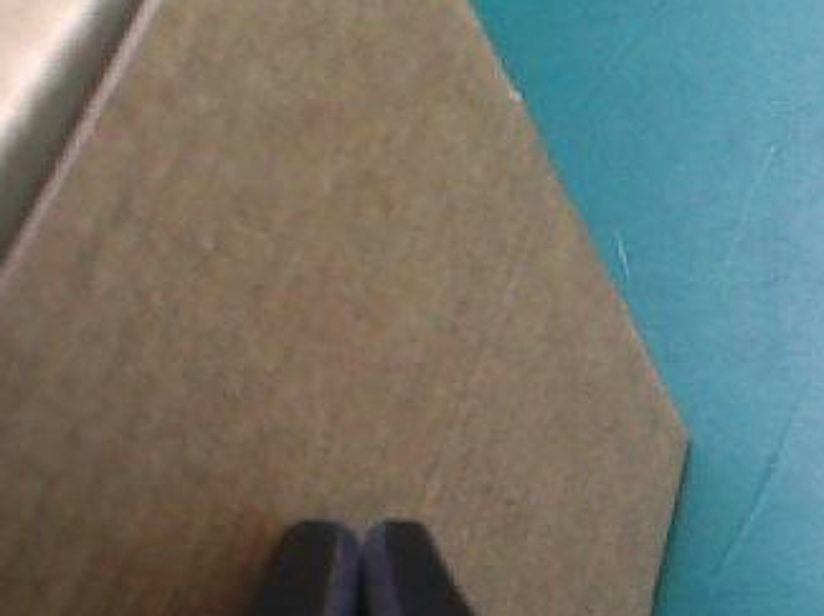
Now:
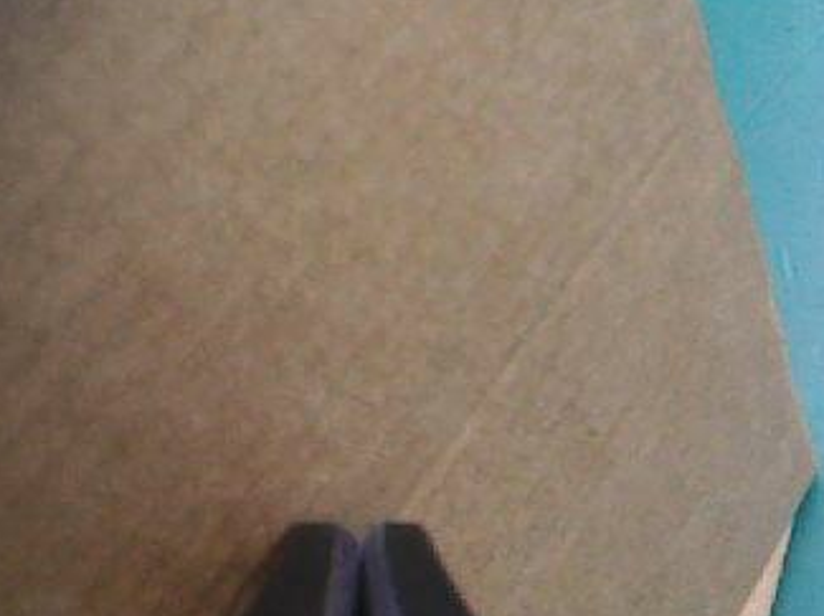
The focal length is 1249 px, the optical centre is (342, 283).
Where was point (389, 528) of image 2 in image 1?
on the gripper
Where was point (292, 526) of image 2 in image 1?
on the gripper
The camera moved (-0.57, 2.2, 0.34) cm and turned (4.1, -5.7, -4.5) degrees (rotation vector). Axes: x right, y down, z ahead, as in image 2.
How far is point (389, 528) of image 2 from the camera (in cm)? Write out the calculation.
Match in image 1: it moves with the camera, so can't triangulate
Estimated depth ~ 11.6 cm
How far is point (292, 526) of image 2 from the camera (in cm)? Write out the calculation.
Match in image 1: it moves with the camera, so can't triangulate
Estimated depth ~ 11.6 cm
